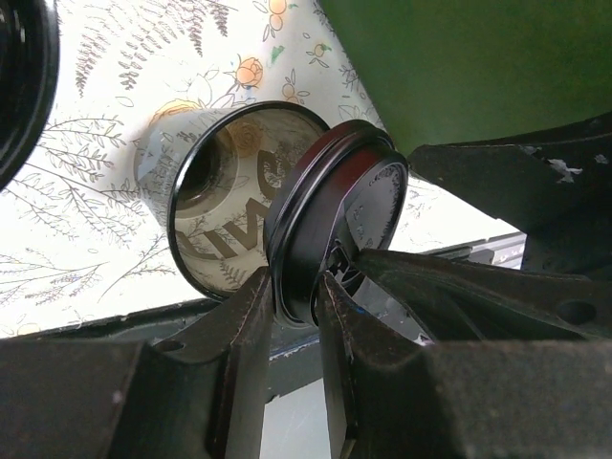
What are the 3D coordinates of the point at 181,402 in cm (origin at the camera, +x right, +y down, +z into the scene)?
(-1.3, 1.8, 4.0)

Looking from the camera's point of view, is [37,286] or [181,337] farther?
[37,286]

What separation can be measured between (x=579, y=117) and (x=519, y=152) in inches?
1.70

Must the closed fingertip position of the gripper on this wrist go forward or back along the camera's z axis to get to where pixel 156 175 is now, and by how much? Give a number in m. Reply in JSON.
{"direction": "forward", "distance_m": 0.029}

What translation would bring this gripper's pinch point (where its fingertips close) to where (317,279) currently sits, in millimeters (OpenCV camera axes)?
(8, -2, -19)

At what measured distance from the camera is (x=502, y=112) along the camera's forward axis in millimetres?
212

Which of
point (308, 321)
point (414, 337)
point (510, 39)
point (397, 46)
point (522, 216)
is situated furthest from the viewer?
point (414, 337)

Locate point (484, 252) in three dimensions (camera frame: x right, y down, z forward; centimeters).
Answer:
(28.0, 3.0, 56.2)

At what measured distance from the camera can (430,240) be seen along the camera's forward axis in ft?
1.47

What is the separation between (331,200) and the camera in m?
0.12

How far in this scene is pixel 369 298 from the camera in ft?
1.36

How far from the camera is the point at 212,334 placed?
81mm

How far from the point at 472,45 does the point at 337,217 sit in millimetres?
135

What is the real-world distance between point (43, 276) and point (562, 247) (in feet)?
0.86

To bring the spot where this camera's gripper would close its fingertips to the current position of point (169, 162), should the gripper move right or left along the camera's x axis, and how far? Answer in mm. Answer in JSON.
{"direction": "left", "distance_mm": 55}

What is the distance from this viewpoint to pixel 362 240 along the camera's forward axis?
156 mm

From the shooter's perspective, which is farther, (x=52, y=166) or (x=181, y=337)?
(x=52, y=166)

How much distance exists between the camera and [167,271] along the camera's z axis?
9.61 inches

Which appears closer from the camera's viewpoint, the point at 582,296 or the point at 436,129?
the point at 582,296

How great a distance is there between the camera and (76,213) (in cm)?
19.8

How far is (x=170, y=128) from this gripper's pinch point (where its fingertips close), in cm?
10.2

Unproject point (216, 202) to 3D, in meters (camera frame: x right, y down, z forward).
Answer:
(-0.054, -0.020, 0.248)

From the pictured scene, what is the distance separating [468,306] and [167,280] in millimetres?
184

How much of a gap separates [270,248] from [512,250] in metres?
0.64

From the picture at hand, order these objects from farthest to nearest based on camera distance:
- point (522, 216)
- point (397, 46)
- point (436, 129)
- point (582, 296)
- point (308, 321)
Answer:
point (436, 129)
point (397, 46)
point (522, 216)
point (308, 321)
point (582, 296)

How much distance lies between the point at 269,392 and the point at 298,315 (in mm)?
243

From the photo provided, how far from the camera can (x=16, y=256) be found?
188mm
